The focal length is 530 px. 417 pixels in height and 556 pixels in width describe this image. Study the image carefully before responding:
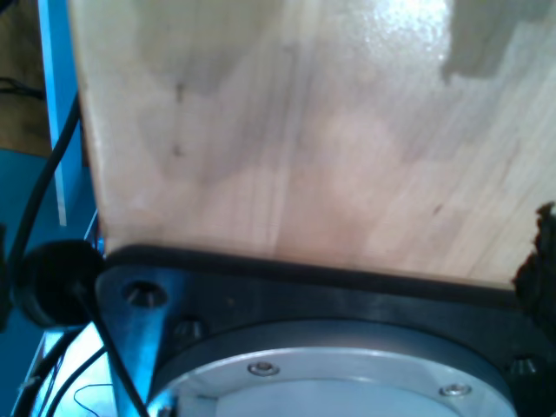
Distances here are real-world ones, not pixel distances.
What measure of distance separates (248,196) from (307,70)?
0.034 m

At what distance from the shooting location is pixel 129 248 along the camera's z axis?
0.134 meters

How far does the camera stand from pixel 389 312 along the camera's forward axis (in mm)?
139

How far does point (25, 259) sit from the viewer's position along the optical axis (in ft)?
0.468

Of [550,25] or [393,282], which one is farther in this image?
[393,282]

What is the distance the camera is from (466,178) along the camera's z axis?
11.4 centimetres

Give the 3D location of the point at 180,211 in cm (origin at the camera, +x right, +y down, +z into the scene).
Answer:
(-2.3, 0.0, 12.5)

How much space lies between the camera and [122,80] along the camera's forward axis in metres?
0.101

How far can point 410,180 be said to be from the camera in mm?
115

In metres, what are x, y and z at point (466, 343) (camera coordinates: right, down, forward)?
(0.053, 0.036, 0.147)

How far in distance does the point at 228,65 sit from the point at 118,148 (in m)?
0.032

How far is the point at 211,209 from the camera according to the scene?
0.406ft

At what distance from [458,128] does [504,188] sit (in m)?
0.021

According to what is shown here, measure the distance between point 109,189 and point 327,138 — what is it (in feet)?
0.167

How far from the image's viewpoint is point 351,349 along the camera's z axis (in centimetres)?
13.5

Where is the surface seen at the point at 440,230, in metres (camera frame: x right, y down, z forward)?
(0.039, 0.004, 0.126)

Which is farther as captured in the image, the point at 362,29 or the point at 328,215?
the point at 328,215

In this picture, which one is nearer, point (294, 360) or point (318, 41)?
point (318, 41)

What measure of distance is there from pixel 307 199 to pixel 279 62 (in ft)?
0.113

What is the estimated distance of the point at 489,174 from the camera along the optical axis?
0.371ft
